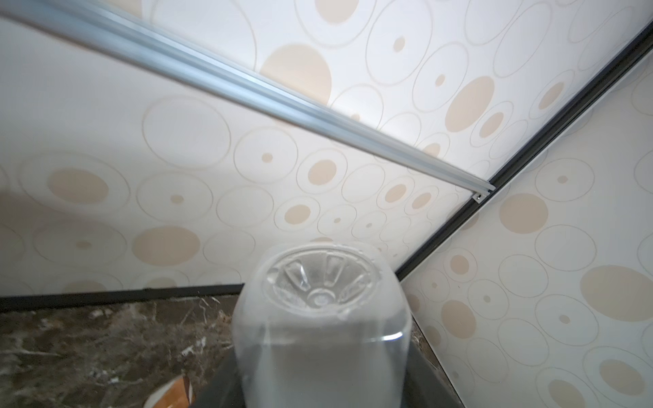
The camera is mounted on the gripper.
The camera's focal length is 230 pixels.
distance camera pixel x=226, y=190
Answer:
0.392 m
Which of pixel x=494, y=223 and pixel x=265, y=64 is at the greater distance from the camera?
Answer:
Pixel x=494, y=223
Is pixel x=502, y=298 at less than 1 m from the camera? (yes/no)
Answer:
Yes
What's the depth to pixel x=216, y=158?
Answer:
0.346 m
